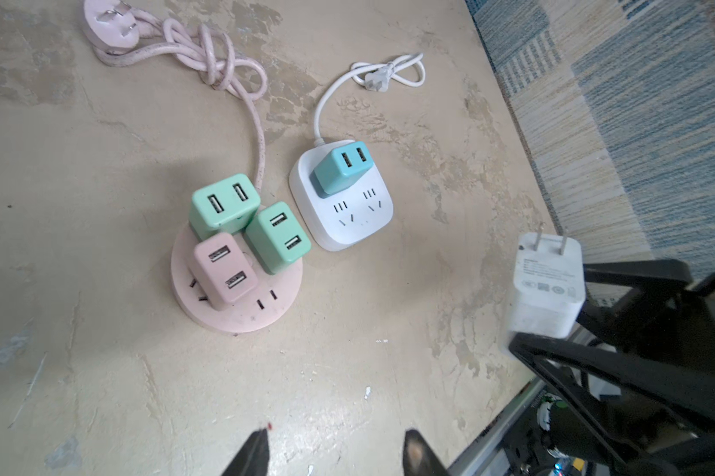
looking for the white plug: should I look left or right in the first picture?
Left.
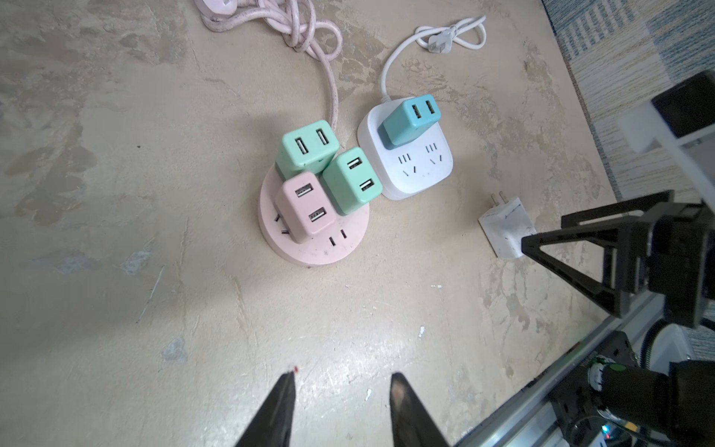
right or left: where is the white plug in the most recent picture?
Right.
